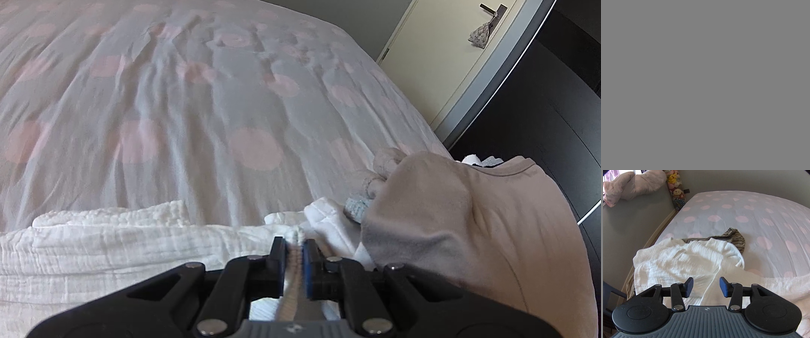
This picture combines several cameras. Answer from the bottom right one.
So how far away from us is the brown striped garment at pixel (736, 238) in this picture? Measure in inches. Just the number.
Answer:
13.3
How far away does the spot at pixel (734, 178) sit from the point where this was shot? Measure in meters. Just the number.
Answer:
1.240
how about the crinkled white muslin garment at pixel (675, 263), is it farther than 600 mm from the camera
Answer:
no
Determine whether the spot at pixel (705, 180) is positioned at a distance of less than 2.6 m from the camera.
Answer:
yes
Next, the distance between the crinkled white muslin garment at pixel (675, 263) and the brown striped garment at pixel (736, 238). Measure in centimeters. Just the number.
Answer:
23.0
